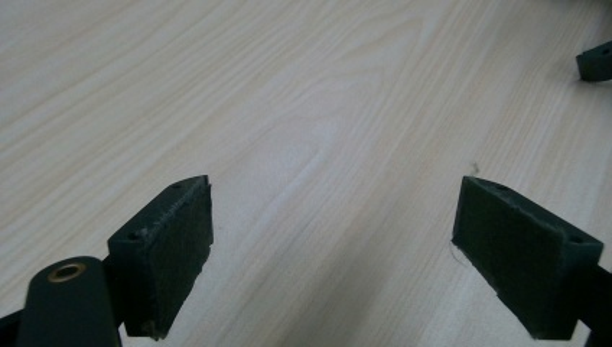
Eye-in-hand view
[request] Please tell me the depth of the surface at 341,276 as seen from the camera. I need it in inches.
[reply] Close to 5.2 inches.
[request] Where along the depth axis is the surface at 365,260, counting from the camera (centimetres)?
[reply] The surface at 365,260 sits about 13.6 centimetres away.
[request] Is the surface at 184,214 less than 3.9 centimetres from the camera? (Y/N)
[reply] N
